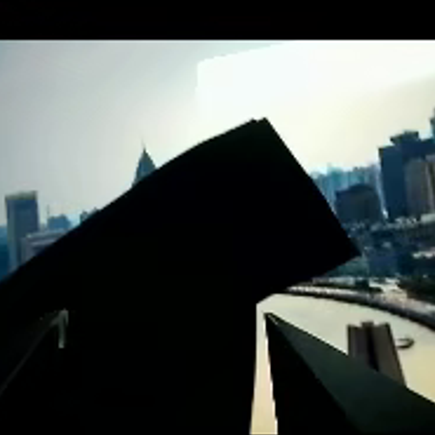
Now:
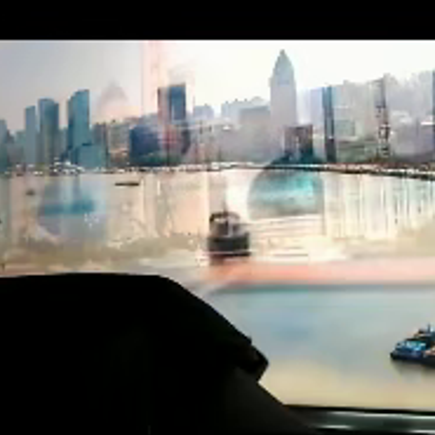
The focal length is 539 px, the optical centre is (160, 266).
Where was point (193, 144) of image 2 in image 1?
hidden
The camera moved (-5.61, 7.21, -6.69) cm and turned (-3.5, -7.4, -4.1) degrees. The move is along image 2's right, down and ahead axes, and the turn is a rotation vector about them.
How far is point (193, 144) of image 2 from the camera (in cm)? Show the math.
Same point in image 1: hidden, so can't triangulate
Depth by eye ~ 49.5 cm
